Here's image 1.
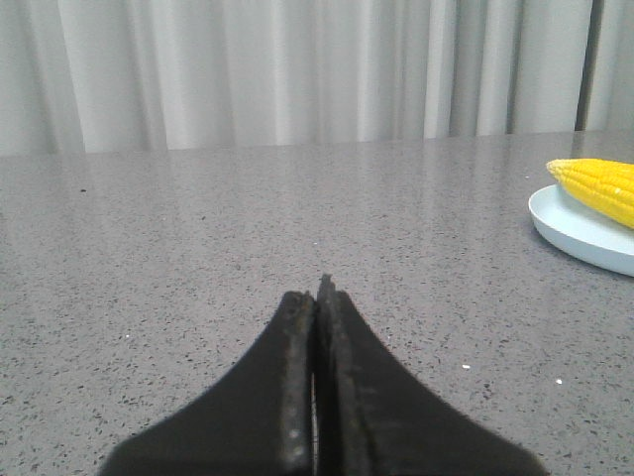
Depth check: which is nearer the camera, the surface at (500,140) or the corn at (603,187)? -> corn at (603,187)
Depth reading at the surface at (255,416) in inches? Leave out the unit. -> 2.6
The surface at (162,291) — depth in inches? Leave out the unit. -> 13.4
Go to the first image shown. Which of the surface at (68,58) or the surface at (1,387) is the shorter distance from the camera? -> surface at (1,387)
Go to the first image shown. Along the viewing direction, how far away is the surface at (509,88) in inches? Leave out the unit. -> 30.4
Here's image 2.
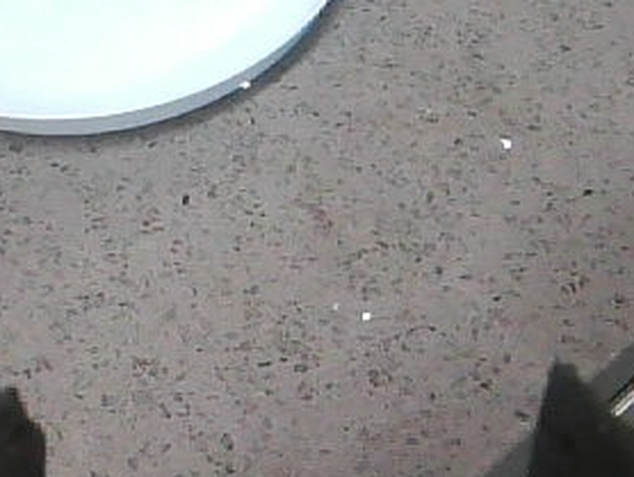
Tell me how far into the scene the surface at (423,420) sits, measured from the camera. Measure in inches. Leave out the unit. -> 11.3
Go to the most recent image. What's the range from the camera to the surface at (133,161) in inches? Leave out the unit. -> 12.9
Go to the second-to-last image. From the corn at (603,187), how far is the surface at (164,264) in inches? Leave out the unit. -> 14.1
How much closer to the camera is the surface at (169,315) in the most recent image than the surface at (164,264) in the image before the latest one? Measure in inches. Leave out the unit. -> 3.2
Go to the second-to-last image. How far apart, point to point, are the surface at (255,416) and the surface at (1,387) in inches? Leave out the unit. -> 9.8
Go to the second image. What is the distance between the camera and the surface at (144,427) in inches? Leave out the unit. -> 11.2
